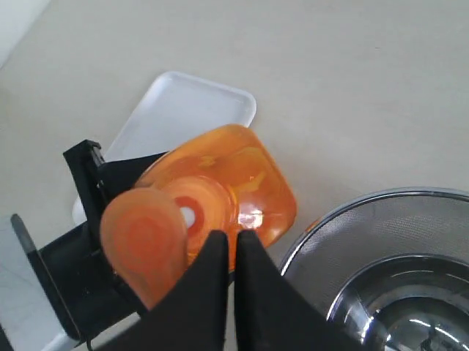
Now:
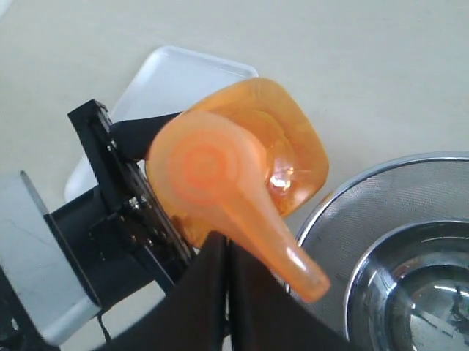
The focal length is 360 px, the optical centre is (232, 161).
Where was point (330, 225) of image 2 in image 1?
[312, 255]
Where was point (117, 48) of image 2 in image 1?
[126, 72]
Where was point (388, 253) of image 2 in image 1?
[365, 286]
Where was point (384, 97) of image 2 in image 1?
[374, 126]
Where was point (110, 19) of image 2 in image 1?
[120, 43]
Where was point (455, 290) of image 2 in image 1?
[429, 325]
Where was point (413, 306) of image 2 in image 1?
[388, 338]
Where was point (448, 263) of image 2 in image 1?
[422, 298]
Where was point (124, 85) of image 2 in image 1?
[131, 108]
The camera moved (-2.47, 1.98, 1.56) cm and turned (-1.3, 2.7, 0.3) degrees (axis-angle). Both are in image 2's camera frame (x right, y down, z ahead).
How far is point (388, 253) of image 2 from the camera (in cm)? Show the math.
In image 1: (365, 286)
Lens distortion: small
Corrected for the turn = (365, 286) rotated by (1.3, -2.7, -0.3) degrees = (346, 274)
Disparity in x = 346 - 388 = -42 px
Pixels from centre = 346 - 232 = 114 px
Depth = (focal length * move right - pixels from centre * move ahead) / disparity = (360 * (-2.47) - 114 * 1.56) / (-42) = (-889.2 - 177.84) / (-42) = -1067.04 / (-42) = 25.4 cm
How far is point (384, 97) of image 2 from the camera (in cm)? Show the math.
In image 1: (374, 126)
Lens distortion: small
Corrected for the turn = (374, 126) rotated by (1.3, -2.7, -0.3) degrees = (355, 118)
Disparity in x = 355 - 384 = -29 px
Pixels from centre = 355 - 232 = 123 px
Depth = (focal length * move right - pixels from centre * move ahead) / disparity = (360 * (-2.47) - 123 * 1.56) / (-29) = (-889.2 - 191.88) / (-29) = -1081.08 / (-29) = 37.3 cm
